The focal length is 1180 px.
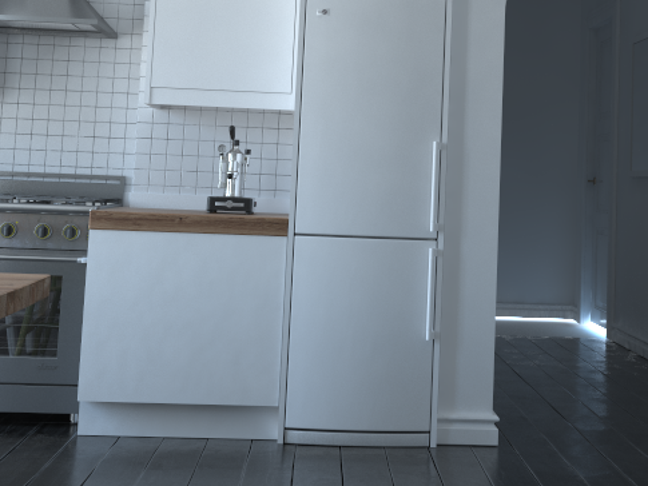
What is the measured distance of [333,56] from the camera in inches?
186

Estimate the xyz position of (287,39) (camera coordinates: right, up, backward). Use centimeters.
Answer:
(-16, 88, -506)

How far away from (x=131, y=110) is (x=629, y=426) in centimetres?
270

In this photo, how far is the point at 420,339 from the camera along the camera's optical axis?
480cm

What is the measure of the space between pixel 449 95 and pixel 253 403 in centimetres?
146

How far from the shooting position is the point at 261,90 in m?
5.07

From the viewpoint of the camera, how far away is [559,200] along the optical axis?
31.7 ft

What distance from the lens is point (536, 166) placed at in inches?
380

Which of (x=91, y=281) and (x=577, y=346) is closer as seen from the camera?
(x=91, y=281)

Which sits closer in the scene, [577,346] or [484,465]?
[484,465]

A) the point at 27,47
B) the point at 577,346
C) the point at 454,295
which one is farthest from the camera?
the point at 577,346

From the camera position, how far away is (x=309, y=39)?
4741mm

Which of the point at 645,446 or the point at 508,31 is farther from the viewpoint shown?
the point at 508,31

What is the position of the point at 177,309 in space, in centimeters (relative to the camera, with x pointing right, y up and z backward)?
(-58, -25, -480)

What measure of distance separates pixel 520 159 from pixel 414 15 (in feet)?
16.7

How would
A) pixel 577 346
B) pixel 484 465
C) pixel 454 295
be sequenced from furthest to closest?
pixel 577 346
pixel 454 295
pixel 484 465

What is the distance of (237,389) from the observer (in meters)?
4.82

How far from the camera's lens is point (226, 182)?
5183mm

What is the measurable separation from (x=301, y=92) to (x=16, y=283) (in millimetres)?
1823

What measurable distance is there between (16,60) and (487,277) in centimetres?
244

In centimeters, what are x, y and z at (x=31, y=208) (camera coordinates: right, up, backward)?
(-119, 15, -494)

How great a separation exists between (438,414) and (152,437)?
3.73ft

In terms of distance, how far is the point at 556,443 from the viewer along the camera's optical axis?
496 cm
